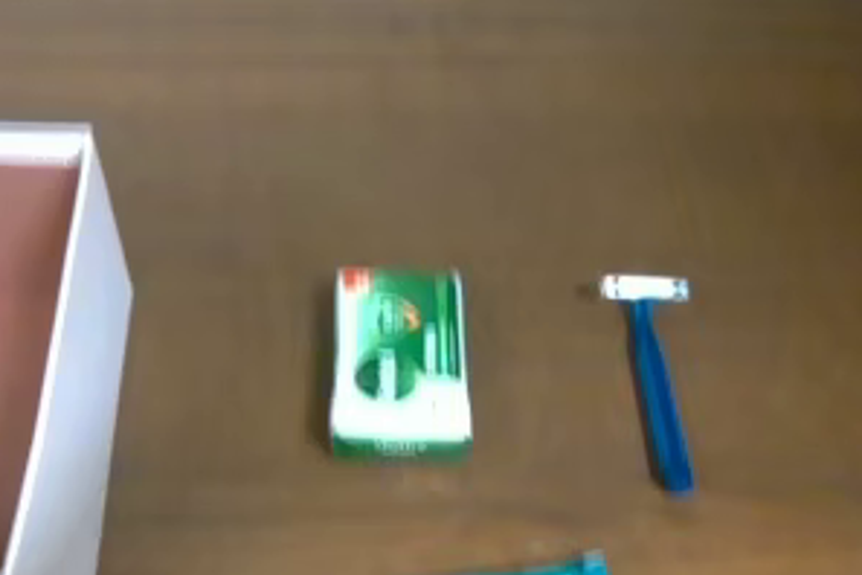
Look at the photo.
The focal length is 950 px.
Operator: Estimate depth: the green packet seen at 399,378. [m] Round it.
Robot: Depth: 0.39 metres.
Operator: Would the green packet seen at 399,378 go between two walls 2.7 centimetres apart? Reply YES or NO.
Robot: NO
